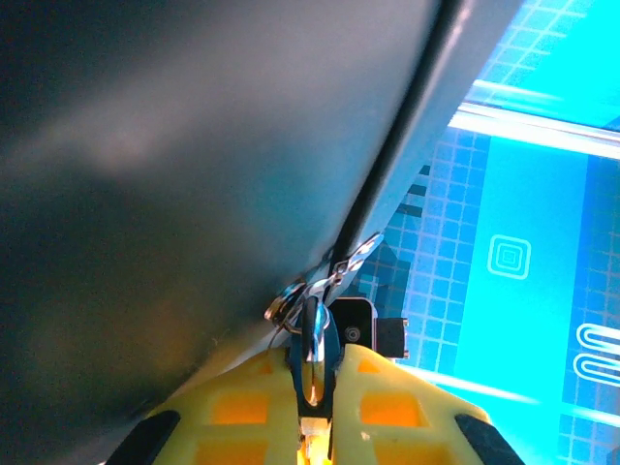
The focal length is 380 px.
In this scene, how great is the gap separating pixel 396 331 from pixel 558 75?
606 millimetres

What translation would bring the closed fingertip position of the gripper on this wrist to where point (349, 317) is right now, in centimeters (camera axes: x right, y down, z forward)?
(2.2, 1.5, 12.6)

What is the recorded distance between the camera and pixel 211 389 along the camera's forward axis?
0.069m

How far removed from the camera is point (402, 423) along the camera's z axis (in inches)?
2.71

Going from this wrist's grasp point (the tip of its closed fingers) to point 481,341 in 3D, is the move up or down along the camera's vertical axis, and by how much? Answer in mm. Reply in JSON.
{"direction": "down", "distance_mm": 164}

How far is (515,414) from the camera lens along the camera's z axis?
2.151ft

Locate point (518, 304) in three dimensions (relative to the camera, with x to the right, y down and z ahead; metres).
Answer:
(0.384, 0.134, 0.688)

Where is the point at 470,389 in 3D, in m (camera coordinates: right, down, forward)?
(0.286, 0.281, 0.666)

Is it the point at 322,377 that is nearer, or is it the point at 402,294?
the point at 322,377

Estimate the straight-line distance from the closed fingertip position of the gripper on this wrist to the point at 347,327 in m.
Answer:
0.128

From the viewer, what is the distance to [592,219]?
710mm

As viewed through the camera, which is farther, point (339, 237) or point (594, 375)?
point (594, 375)

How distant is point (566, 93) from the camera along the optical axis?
25.14 inches

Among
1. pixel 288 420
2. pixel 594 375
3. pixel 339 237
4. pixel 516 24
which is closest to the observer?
pixel 288 420

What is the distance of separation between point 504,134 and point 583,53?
0.199 meters

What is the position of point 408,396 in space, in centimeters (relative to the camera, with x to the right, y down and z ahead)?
(1.8, 3.0, 6.8)

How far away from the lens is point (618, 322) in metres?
0.676

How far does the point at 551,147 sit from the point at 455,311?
0.378m

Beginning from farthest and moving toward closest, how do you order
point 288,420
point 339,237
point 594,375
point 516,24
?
1. point 594,375
2. point 516,24
3. point 339,237
4. point 288,420

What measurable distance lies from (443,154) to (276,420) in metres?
0.755

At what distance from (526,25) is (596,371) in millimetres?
592

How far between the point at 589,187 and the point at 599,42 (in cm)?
29.8

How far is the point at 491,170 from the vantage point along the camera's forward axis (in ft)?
2.405

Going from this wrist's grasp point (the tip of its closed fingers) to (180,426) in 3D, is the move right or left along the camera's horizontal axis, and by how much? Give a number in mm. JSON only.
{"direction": "left", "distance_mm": 21}

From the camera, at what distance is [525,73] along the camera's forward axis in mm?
614

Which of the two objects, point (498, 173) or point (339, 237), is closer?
point (339, 237)

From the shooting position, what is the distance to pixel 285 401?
0.066 m
